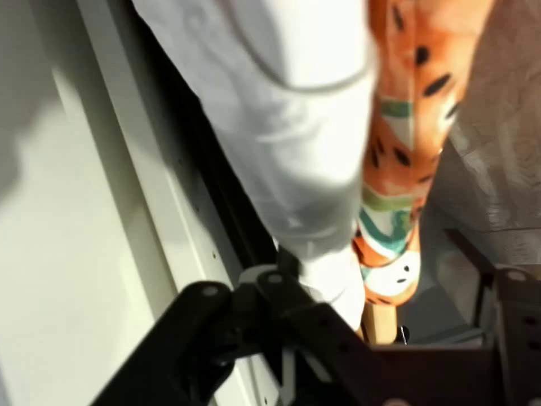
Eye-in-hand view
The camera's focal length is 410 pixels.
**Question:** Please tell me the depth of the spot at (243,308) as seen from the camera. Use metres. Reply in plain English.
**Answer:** About 0.117 m from the camera.

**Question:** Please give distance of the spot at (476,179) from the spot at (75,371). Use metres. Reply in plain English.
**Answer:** About 0.459 m.

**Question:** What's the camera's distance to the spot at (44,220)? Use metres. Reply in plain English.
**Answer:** 0.176 m from the camera.

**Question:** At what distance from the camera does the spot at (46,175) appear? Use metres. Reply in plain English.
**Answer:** Looks like 0.189 m.

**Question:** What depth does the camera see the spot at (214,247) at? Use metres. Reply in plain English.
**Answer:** Roughly 0.269 m from the viewpoint.

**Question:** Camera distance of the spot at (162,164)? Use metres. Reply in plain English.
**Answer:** 0.242 m, roughly.

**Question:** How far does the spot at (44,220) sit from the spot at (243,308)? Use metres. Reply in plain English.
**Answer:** Roughly 0.106 m in a straight line.

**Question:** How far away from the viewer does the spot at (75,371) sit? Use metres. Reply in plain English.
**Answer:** It's about 0.163 m away.

